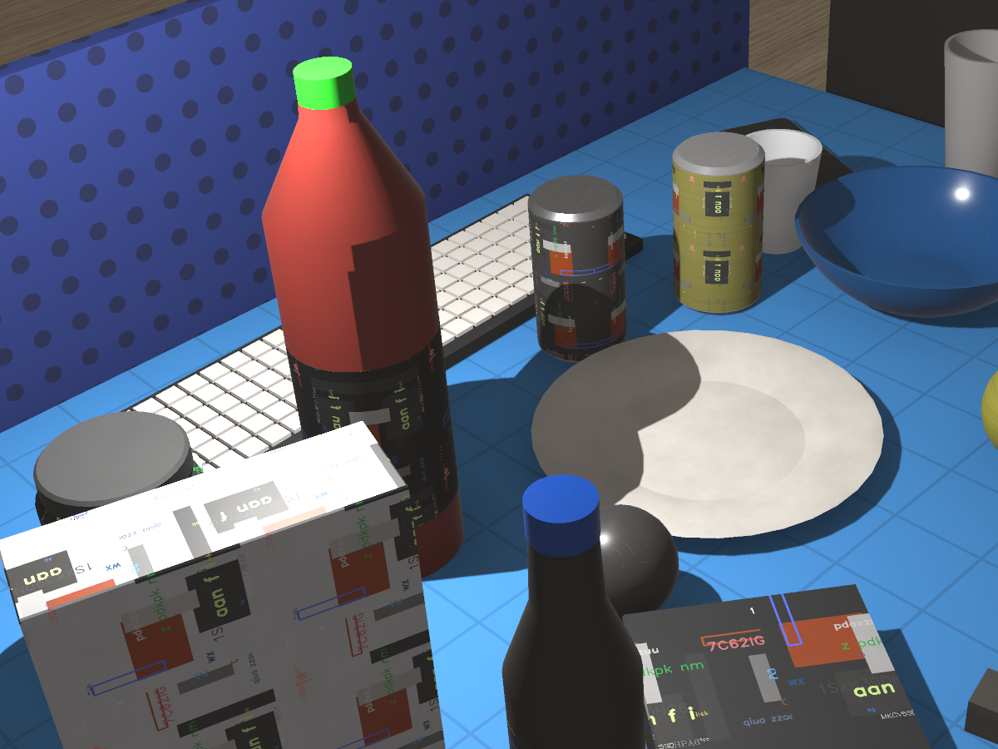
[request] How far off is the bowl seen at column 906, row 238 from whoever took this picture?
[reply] 1155 millimeters.
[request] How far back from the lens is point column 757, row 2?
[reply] 3563 millimeters.
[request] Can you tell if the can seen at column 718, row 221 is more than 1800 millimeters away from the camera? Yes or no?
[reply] No.
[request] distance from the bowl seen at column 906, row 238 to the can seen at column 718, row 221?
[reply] 192 millimeters.
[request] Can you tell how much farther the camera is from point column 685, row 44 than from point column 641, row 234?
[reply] 198 millimeters.
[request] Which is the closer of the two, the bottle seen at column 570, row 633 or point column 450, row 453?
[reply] The bottle seen at column 570, row 633.
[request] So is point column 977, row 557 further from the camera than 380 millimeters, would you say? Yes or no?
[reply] Yes.
